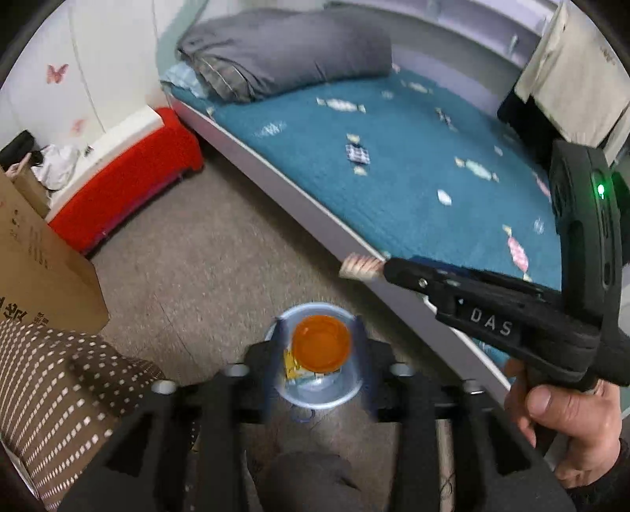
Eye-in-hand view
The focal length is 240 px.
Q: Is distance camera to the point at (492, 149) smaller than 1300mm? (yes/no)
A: Yes.
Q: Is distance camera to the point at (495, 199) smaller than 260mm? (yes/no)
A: No.
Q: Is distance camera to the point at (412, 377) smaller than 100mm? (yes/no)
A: Yes.
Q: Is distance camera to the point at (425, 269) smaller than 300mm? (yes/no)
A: Yes.
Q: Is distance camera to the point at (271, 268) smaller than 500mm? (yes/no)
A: No.
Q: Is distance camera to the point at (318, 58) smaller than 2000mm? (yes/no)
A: Yes.
